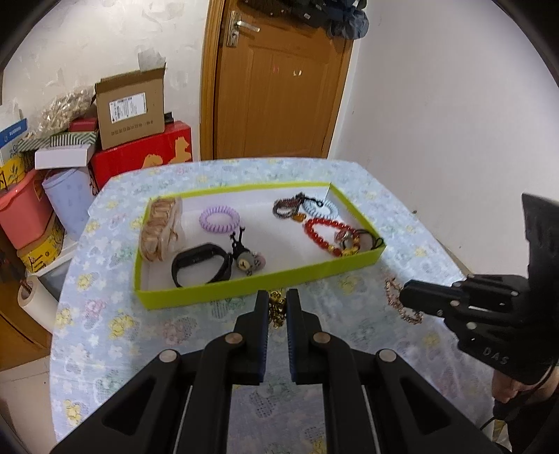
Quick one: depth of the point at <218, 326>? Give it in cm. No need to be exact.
18 cm

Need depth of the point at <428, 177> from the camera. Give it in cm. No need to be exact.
96 cm

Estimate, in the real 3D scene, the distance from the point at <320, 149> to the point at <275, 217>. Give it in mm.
1263 mm

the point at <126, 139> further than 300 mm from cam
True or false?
true

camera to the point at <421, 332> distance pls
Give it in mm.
190 mm

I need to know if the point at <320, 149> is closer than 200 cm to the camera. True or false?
true

